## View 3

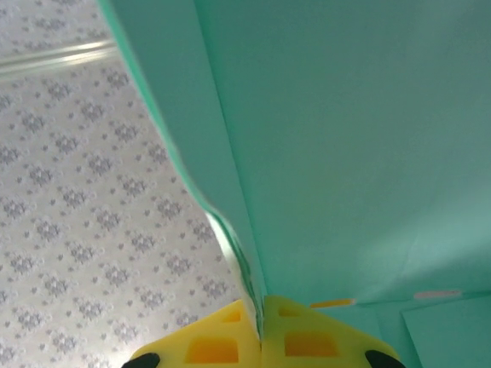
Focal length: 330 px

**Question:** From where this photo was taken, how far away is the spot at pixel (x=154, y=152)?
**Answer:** 0.697 m.

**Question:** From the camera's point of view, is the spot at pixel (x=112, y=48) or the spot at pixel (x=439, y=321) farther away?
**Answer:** The farther one is the spot at pixel (x=112, y=48).

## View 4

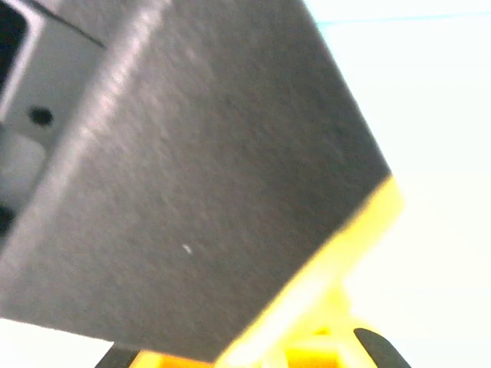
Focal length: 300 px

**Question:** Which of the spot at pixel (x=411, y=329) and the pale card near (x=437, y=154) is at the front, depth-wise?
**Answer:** The spot at pixel (x=411, y=329) sits closer.

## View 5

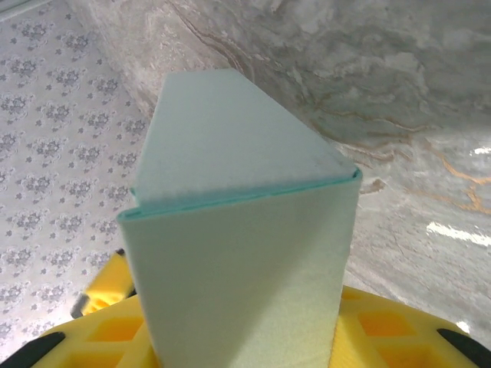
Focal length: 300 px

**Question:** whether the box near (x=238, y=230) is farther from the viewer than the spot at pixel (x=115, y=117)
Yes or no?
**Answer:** No

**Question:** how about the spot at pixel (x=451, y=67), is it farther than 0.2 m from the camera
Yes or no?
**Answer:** No

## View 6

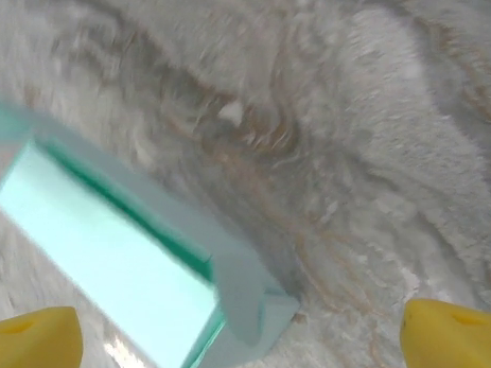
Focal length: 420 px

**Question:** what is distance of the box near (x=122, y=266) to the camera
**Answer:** The box near (x=122, y=266) sits about 0.181 m away.

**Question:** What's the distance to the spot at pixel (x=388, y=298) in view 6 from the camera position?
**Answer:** Looks like 0.239 m.

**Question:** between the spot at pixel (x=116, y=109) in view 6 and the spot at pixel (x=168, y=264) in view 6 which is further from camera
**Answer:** My answer is the spot at pixel (x=116, y=109) in view 6.

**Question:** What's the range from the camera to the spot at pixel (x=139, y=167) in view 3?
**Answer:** The depth is 0.697 m.

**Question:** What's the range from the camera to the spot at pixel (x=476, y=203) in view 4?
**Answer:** Approximately 0.133 m.

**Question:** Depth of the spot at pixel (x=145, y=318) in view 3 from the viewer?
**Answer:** It's 0.671 m away.

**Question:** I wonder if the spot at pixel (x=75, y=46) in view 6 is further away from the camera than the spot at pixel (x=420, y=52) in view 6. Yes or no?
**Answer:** Yes

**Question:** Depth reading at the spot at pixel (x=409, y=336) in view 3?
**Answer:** About 0.140 m.

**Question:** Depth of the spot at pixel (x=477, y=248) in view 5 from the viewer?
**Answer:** It's about 0.126 m away.

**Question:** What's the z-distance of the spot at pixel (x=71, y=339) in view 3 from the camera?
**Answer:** The spot at pixel (x=71, y=339) in view 3 sits about 0.678 m away.

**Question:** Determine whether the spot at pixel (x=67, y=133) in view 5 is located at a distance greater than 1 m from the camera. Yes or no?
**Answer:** No

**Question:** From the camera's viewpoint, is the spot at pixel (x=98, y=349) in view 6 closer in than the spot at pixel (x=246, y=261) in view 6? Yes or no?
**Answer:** No

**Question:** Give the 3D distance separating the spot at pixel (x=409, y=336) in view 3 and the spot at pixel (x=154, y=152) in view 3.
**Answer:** I get 0.627 m.

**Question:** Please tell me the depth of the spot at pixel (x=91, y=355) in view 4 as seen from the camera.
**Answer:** 0.134 m, roughly.

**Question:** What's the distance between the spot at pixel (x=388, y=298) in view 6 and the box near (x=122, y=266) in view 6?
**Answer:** About 0.149 m apart.

